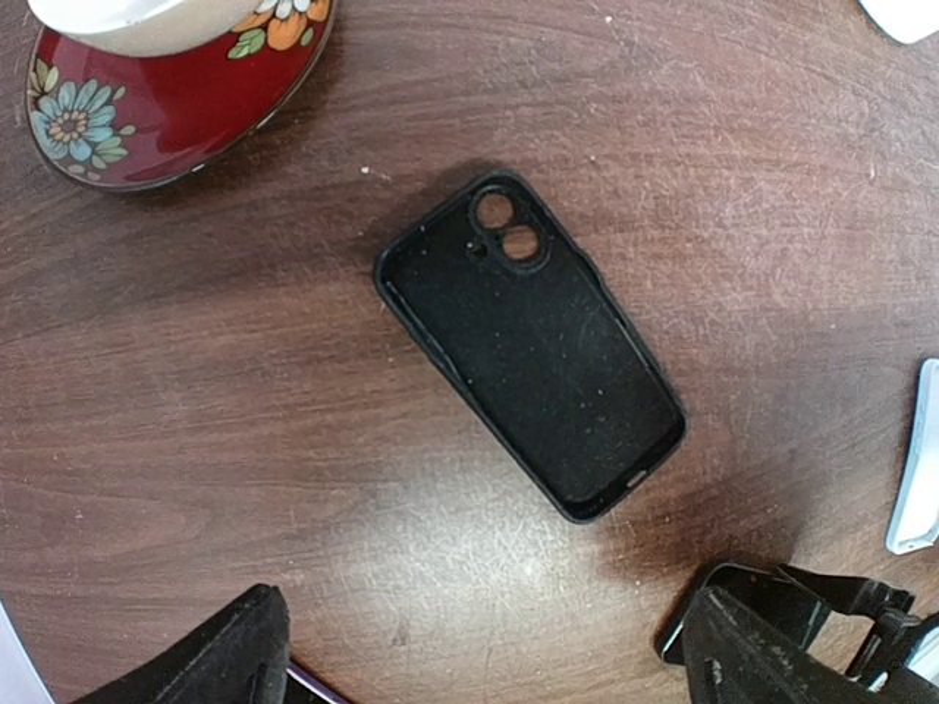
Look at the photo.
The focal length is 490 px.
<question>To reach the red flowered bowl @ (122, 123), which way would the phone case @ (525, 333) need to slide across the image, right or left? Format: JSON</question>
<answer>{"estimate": "left"}</answer>
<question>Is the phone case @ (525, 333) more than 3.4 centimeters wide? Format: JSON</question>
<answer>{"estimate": true}</answer>
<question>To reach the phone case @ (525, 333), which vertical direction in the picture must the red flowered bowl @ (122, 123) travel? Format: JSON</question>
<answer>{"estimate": "down"}</answer>
